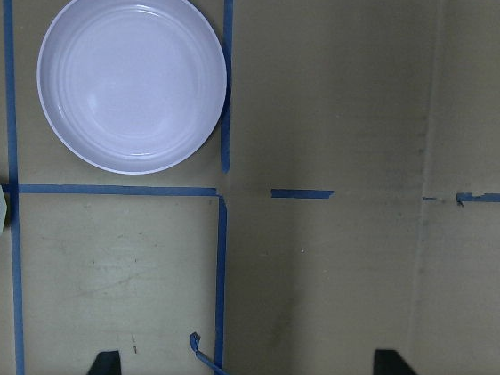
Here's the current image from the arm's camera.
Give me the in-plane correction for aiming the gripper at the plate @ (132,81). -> 108 mm to the left, then 164 mm up
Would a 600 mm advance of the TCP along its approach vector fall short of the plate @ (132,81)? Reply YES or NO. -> NO
